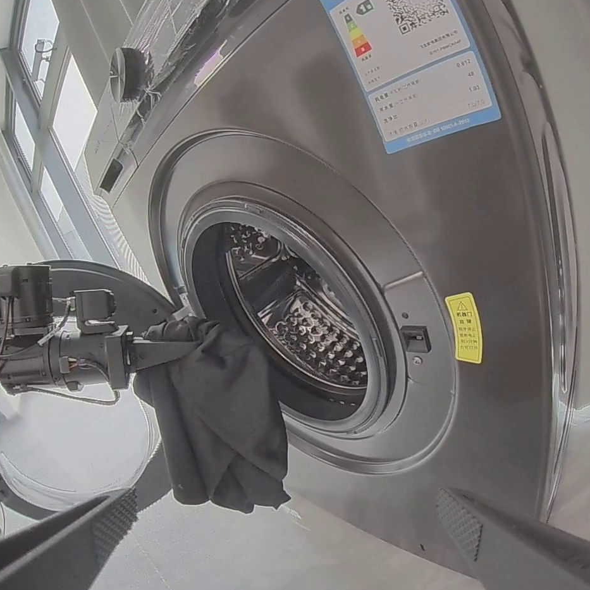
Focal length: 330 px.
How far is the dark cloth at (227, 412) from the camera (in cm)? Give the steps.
Physical size ≈ 13.1 cm
Edges: (160, 432), (276, 398)
Size in the image = √((276 − 160)² + (432 − 398)²) = 121 px
Distance = focal length × physical size / size in the image = 330 × 13.1 / 121 = 35.7 cm
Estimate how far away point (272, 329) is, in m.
0.592
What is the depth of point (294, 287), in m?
0.736
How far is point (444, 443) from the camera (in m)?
0.278
